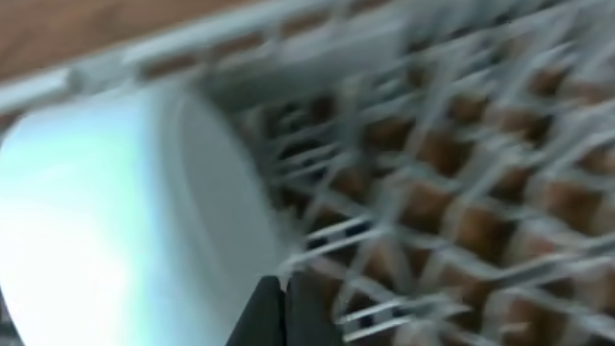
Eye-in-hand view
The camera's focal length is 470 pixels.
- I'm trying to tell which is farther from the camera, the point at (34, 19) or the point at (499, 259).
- the point at (34, 19)
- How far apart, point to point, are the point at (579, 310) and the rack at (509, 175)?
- 8.0 centimeters
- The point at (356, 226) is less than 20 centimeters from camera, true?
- no
